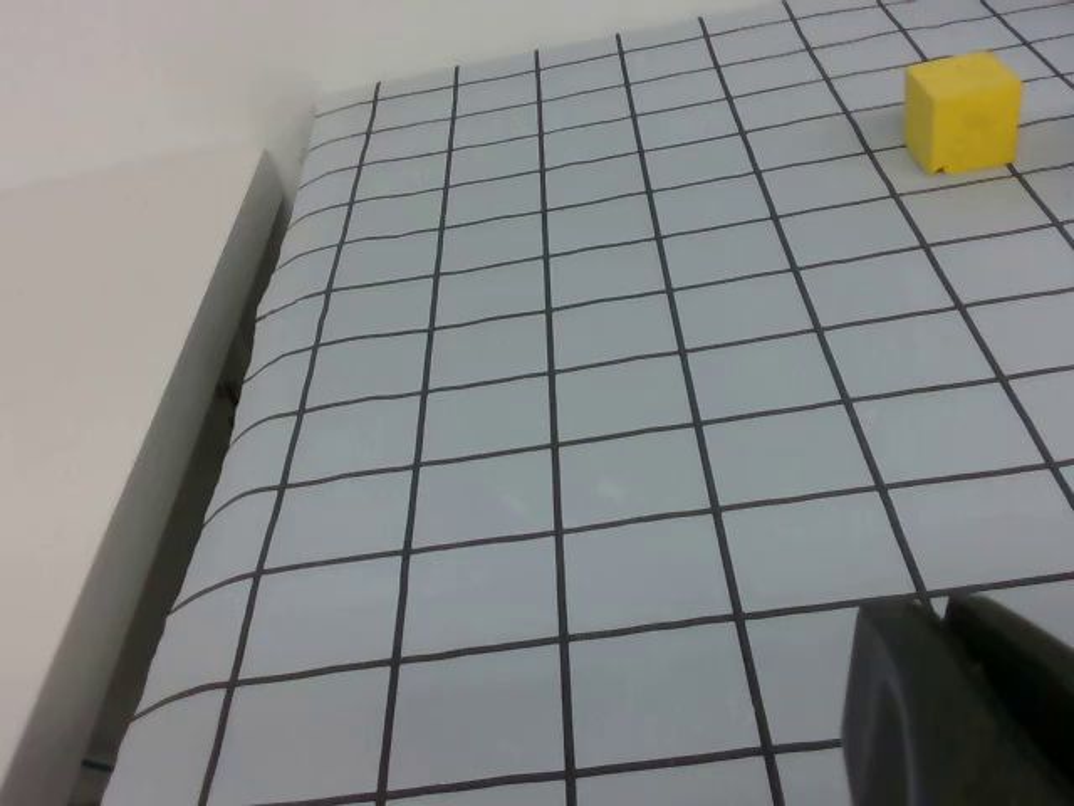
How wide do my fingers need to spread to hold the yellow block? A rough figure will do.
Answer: 4 cm.
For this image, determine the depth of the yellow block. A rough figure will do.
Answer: 40 cm.
